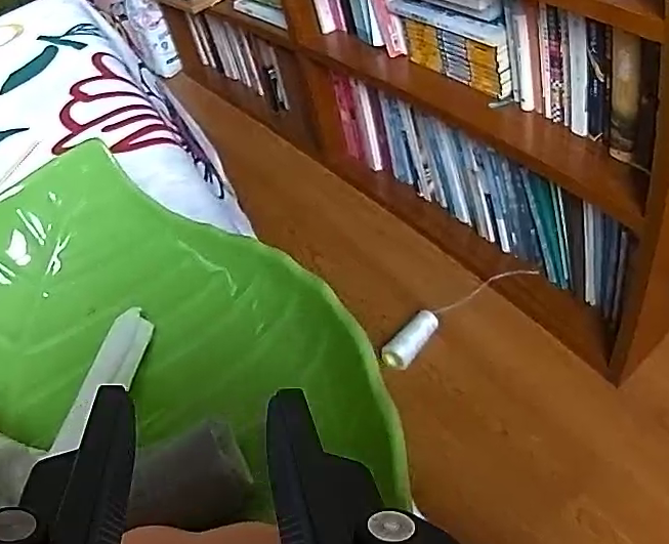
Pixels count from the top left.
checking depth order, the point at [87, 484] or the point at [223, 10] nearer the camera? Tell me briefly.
The point at [87, 484] is in front.

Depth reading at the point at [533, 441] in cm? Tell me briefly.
Maybe 91.3 centimetres.

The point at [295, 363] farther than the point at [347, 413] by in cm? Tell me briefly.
I'd say 2.6 centimetres.

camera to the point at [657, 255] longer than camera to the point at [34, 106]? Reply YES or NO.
YES

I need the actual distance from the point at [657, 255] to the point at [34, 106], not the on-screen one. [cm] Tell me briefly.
Best guess: 71.3 centimetres.

